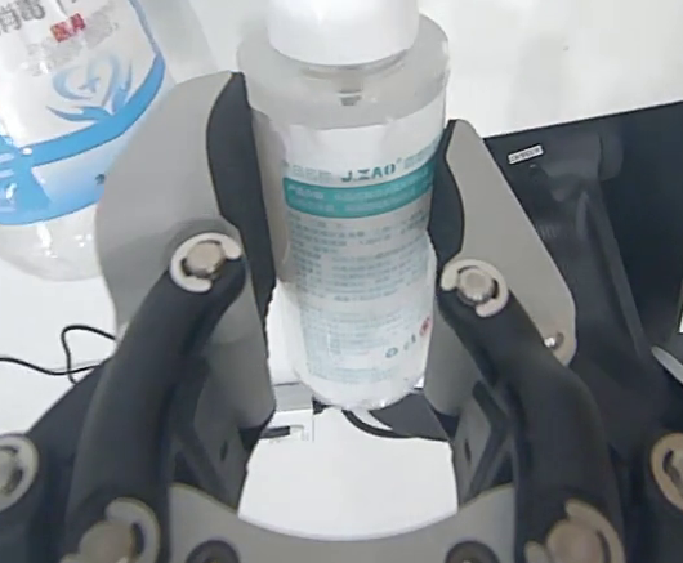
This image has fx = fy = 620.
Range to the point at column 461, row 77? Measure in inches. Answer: 8.5 inches
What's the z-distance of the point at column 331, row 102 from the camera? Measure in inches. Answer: 4.1 inches
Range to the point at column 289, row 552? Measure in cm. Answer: 6.9 centimetres
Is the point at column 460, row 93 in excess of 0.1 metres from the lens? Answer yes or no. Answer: Yes
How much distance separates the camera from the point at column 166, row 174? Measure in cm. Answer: 10.2 centimetres
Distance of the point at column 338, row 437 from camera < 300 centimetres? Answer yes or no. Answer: Yes
